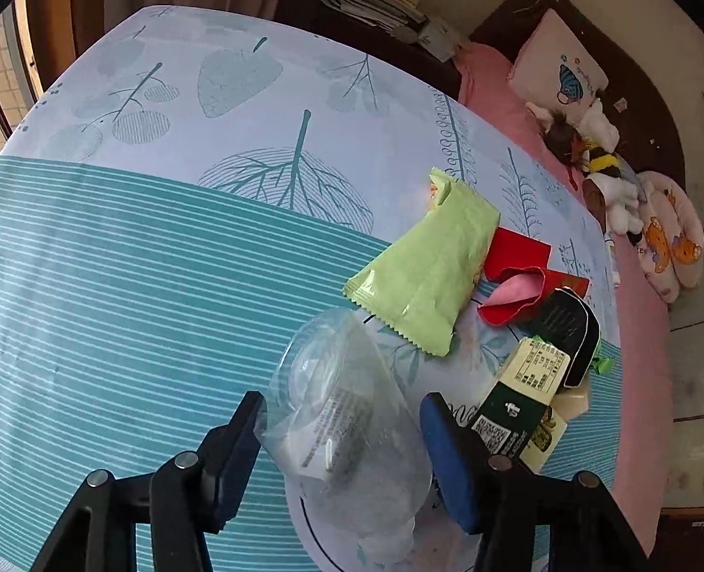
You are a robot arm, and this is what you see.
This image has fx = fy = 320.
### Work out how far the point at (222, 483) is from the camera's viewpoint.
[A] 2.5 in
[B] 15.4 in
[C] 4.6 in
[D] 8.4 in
[A] 2.5 in

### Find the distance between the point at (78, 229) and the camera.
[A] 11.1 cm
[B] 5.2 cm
[A] 11.1 cm

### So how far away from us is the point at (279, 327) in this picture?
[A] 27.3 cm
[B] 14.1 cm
[B] 14.1 cm

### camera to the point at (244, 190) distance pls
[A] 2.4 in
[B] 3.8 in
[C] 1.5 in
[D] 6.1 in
[D] 6.1 in

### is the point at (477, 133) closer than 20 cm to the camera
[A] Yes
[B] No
[B] No

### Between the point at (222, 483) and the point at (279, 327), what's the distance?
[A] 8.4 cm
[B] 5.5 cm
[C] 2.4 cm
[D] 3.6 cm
[A] 8.4 cm

